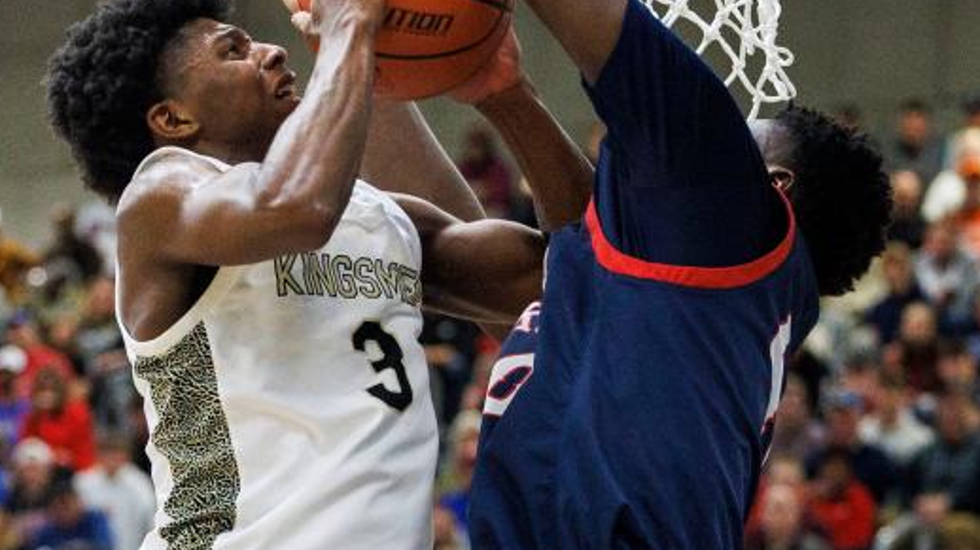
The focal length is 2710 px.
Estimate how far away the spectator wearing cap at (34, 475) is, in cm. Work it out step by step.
Opposite edges: (35, 437), (29, 512)
Real size ≈ 36.3 cm
Size in the image = √((35 - 29)² + (512 - 437)²) = 75 px
Distance = focal length · real size / size in the image = 2710 · 36.3 / 75 = 1311.6 cm
